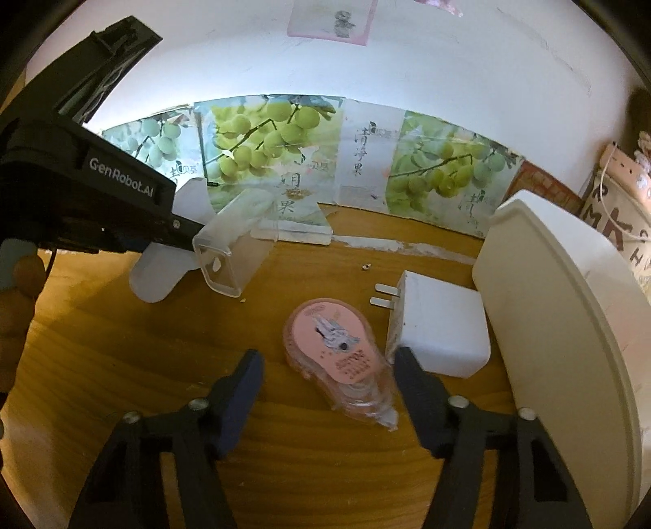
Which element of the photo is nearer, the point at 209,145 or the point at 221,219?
the point at 221,219

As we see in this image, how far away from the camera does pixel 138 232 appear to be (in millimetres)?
101

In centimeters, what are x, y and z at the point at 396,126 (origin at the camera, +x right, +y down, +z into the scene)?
(6.6, -15.9, 20.6)

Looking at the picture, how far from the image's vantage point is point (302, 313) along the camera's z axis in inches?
5.31

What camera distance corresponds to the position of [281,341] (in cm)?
14.0

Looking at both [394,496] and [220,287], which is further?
[220,287]

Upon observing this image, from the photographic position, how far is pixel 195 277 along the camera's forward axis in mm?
163

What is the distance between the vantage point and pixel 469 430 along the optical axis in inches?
2.32

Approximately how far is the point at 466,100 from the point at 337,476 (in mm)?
318

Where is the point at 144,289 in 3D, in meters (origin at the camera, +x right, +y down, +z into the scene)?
(-0.117, 0.001, 0.128)

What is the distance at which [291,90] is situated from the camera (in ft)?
0.596

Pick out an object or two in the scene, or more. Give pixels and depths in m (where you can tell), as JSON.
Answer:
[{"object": "cream bin", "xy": [570, 326]}, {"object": "wooden table", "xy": [122, 346], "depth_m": 0.118}, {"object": "clear plastic box", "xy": [228, 252]}, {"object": "pink correction tape", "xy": [338, 350], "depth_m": 0.122}]

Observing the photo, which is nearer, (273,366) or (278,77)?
(273,366)

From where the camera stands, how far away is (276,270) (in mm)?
176

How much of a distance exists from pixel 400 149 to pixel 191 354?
25.6cm

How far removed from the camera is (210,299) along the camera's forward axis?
0.152 m

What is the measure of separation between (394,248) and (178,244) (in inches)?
6.55

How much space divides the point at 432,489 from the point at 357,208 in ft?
0.790
